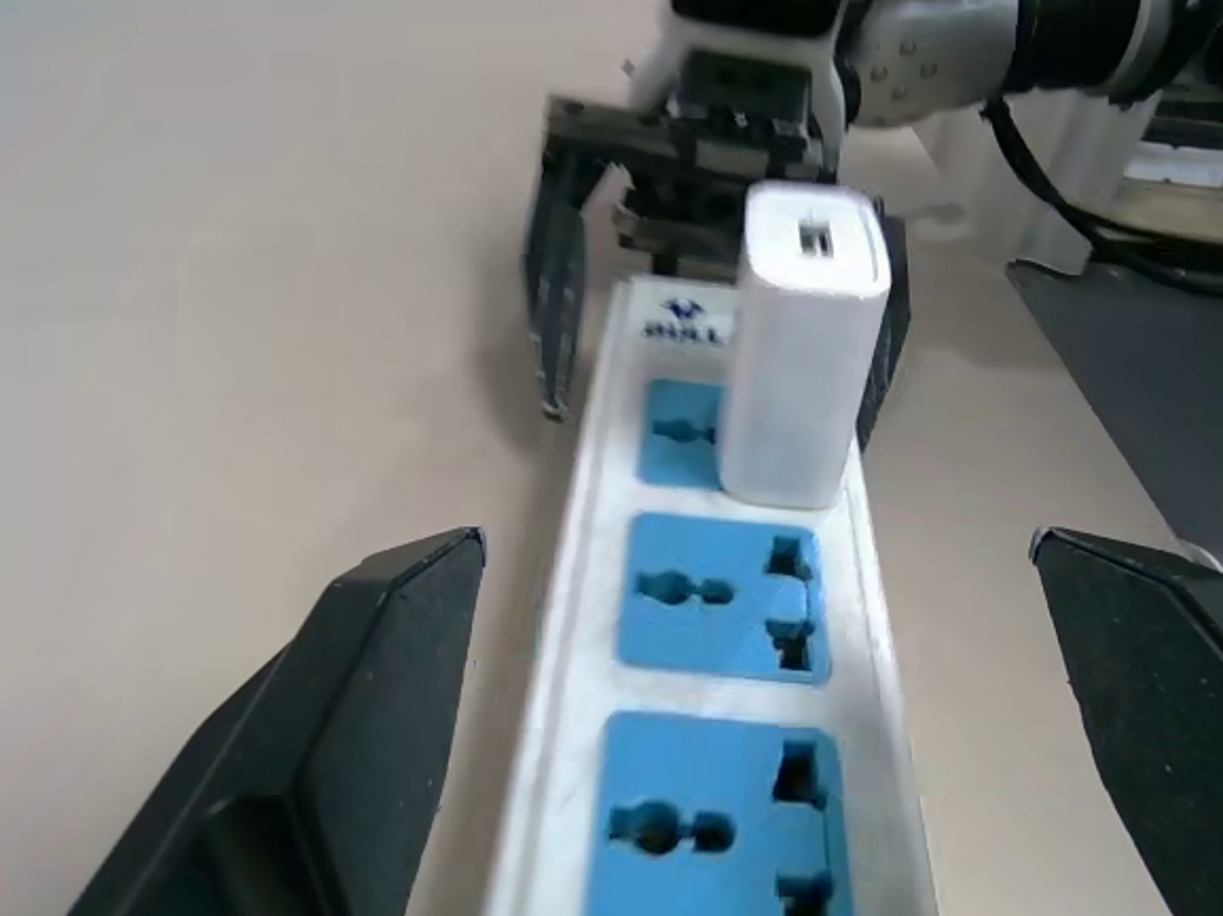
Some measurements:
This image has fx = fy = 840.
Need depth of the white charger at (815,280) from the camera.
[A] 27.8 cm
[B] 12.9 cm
[B] 12.9 cm

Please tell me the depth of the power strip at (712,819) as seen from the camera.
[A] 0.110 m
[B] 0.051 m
[A] 0.110 m

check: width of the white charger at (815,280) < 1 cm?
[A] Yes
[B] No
[B] No

